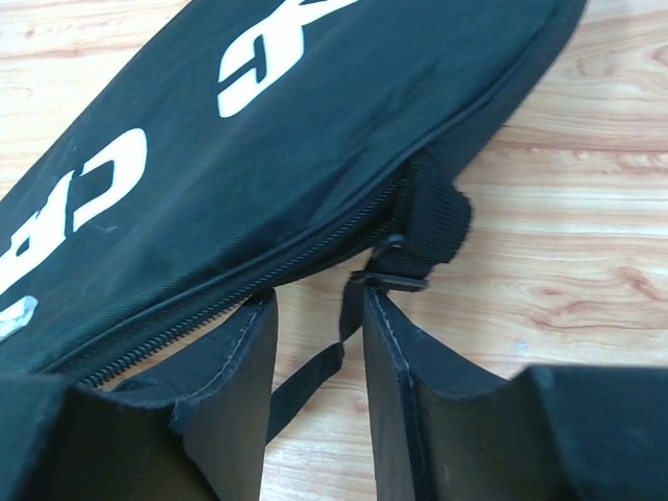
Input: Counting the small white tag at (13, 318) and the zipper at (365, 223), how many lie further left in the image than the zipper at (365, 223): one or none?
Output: one
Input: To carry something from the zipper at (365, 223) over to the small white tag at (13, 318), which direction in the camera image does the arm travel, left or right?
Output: left
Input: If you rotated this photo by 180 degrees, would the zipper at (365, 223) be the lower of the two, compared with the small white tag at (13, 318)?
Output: yes
